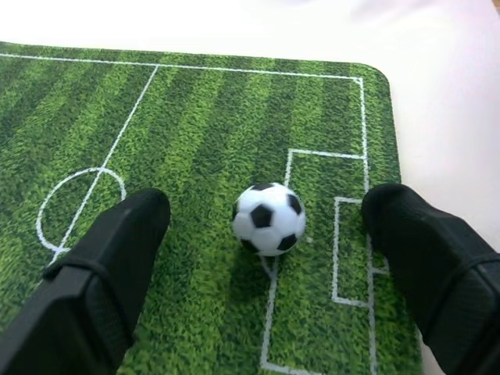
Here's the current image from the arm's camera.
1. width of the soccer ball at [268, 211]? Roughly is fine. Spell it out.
Two centimetres.
